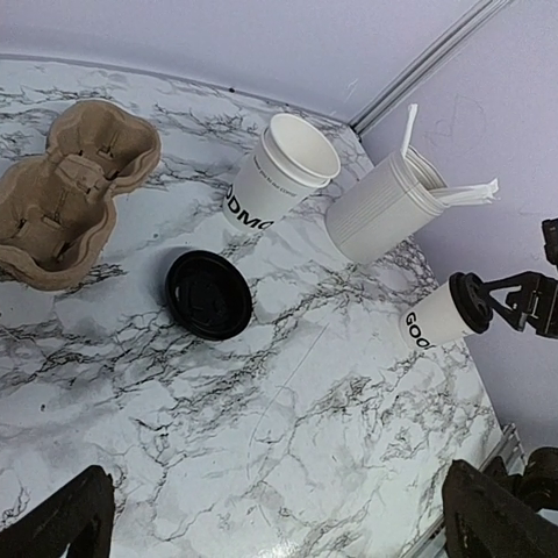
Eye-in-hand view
length estimate for the white cup at pixel (x=293, y=162):
13.7 centimeters.
the white cup at pixel (x=293, y=162) camera depth:
35.3 centimeters.
width of the white cup at pixel (x=293, y=162):
7.3 centimeters.
the black lid at pixel (x=208, y=295) grasp width:
8.8 centimeters.
the black lid at pixel (x=208, y=295) depth:
38.2 centimeters.
